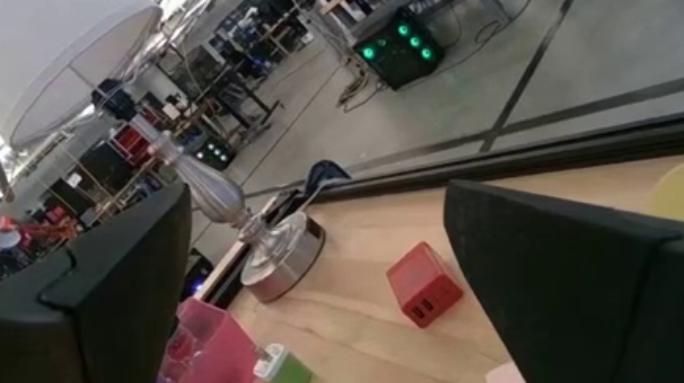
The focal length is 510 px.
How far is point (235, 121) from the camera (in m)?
5.152
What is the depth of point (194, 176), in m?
0.657
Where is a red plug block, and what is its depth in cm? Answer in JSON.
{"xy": [426, 292], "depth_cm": 39.4}
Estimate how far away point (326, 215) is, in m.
0.728
